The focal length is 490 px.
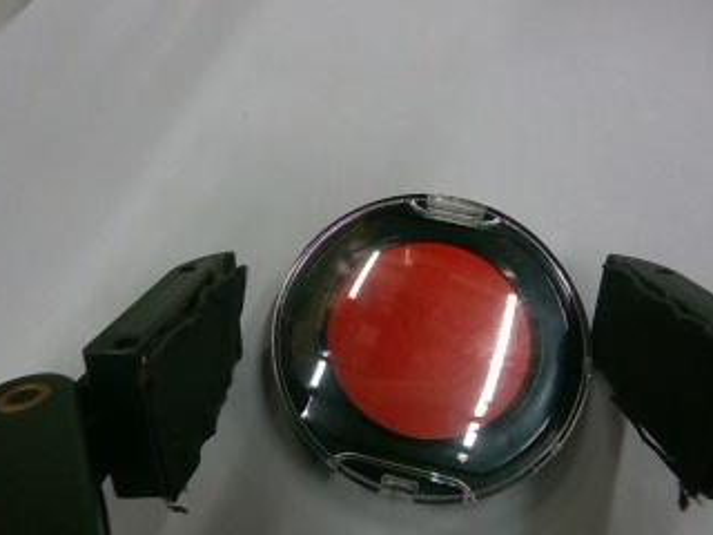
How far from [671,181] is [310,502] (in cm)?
11.0

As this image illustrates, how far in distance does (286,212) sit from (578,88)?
0.280 feet

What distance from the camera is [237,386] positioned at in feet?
0.324

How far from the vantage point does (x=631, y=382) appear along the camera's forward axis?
7.7 centimetres

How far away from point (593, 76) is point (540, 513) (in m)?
0.111

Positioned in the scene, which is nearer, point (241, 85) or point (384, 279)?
point (384, 279)

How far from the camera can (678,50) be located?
0.436 feet

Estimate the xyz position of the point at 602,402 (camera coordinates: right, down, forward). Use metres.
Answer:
(0.049, 0.027, 0.095)

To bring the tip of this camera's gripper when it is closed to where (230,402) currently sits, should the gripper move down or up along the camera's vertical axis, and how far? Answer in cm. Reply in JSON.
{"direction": "down", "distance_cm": 2.0}

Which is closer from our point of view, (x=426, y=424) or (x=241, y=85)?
(x=426, y=424)

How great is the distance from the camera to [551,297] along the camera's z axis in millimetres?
96

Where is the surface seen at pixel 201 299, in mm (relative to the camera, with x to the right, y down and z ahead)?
(-24, 5, 77)

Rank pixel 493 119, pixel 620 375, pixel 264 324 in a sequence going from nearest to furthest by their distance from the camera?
1. pixel 620 375
2. pixel 264 324
3. pixel 493 119

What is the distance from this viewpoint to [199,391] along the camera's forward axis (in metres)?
0.075

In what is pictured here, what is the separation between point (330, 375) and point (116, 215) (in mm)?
67

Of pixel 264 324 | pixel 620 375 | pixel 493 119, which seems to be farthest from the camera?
pixel 493 119

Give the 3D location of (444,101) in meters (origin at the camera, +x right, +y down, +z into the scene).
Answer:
(0.023, -0.044, 0.128)

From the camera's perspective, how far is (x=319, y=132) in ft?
0.410

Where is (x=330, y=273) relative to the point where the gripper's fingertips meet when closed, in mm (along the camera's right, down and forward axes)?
(-18, -6, -15)

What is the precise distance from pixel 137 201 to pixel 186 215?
0.013 meters

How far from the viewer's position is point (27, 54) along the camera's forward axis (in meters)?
0.140

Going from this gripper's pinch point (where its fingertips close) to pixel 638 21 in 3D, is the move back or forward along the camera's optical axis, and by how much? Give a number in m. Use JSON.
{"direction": "forward", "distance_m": 0.025}

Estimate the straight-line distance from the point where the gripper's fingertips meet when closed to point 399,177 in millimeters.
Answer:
30

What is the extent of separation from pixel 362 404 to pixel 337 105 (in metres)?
0.079

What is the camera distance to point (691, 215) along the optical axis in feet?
0.366

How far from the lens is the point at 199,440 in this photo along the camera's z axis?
0.246 ft
